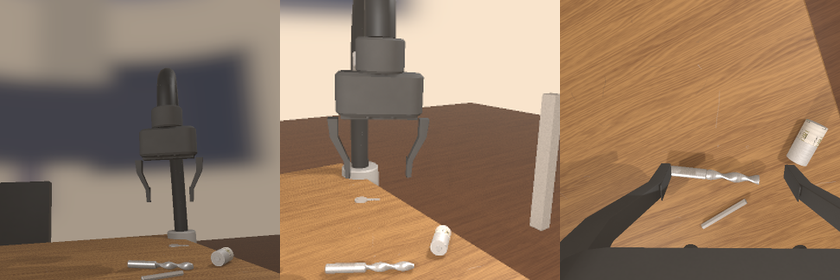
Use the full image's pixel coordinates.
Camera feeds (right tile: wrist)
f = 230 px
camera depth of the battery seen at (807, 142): 24.7 centimetres
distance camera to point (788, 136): 27.2 centimetres
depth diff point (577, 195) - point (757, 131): 5.3 centimetres
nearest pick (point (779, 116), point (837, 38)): point (779, 116)
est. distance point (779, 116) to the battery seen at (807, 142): 4.4 centimetres
